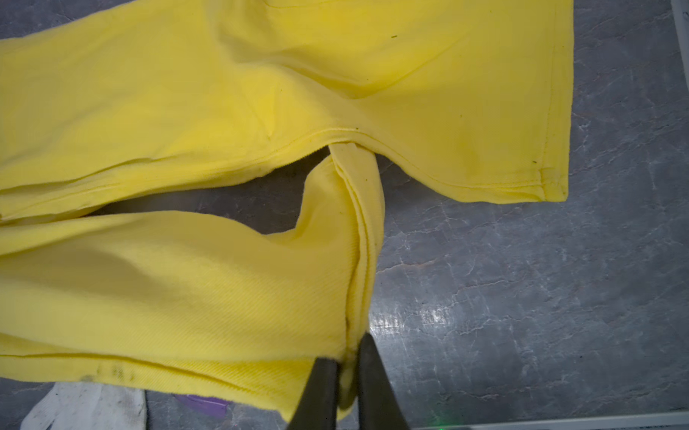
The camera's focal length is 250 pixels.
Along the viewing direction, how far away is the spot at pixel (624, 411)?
Roughly 0.226 metres

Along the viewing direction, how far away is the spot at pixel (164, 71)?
Roughly 0.262 metres

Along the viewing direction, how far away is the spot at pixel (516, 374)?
Roughly 0.236 metres

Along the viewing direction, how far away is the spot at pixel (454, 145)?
Roughly 0.224 metres

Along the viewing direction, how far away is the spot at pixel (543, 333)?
Roughly 0.233 metres

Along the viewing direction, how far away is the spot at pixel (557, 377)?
Roughly 0.232 metres

